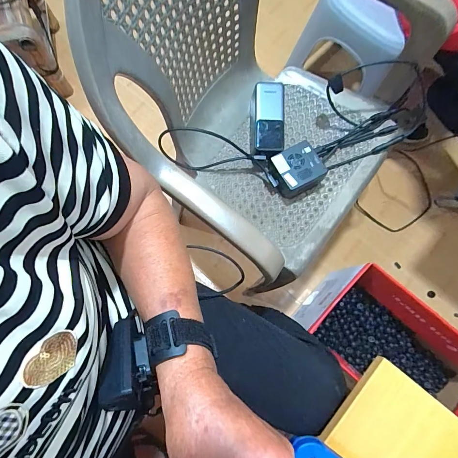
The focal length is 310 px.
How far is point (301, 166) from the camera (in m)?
0.536
